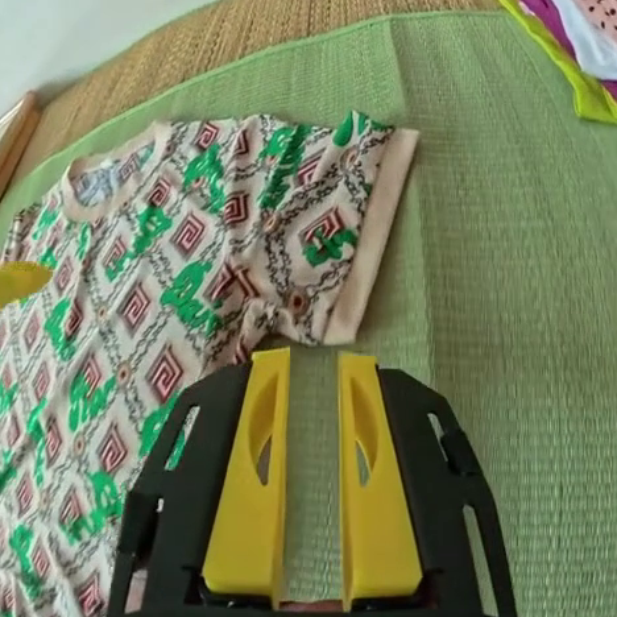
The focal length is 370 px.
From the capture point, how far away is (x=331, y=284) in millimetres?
285

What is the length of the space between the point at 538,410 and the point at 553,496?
0.058 meters

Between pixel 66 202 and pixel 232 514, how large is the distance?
61.2 cm

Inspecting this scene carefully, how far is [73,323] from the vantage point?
400mm

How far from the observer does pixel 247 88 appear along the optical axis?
0.441 m

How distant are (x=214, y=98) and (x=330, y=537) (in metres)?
0.525

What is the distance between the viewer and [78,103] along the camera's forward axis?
0.678 metres

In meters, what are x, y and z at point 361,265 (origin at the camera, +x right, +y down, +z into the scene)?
(0.041, -0.034, 0.282)

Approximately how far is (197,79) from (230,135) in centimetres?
18.6

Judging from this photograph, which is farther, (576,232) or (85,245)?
(85,245)

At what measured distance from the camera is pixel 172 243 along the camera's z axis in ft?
1.241

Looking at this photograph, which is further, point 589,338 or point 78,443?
point 78,443

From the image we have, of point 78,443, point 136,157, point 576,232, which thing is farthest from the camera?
point 136,157

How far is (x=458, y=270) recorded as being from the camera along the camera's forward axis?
26.2 cm

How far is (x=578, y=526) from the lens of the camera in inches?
6.73

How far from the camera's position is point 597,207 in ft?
0.791

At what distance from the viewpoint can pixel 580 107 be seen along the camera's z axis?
26.6 cm

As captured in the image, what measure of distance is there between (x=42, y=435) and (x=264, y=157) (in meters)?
0.411

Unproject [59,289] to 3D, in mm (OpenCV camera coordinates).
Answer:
(-339, -37, 444)

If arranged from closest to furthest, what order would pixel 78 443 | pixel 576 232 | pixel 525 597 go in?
pixel 525 597
pixel 576 232
pixel 78 443

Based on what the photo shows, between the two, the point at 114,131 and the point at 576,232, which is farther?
the point at 114,131

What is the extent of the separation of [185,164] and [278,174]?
147 mm

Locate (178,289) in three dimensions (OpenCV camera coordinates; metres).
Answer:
(-0.126, -0.021, 0.350)
